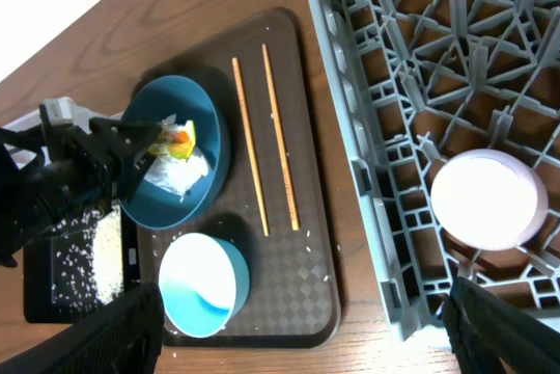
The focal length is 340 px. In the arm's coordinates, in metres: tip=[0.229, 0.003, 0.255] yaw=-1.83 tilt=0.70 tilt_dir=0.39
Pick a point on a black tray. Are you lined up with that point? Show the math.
Black tray: at (286, 318)
Spot straight below the gripper: (421, 248)
Offset right in the picture ≈ -0.151 m
Offset up in the picture ≈ -0.087 m
Picture right, in the arm's axes = (cos(yaw), sin(yaw)) = (cos(-1.83), sin(-1.83)) = (-0.256, -0.967)
Picture up, in the arm's axes = (-sin(yaw), cos(yaw)) = (0.967, -0.256)
Move = offset right × picture right + offset up × picture up = -0.151 × (-0.256, -0.967) + (-0.087) × (0.967, -0.256) = (-0.045, 0.168) m
New position = tip + move = (0.229, 0.003) + (-0.045, 0.168) = (0.184, 0.171) m
Distance to move = √((-0.045)² + 0.168²) = 0.174 m
Lined up (within 0.02 m)? 0.174 ≥ 0.02, so no
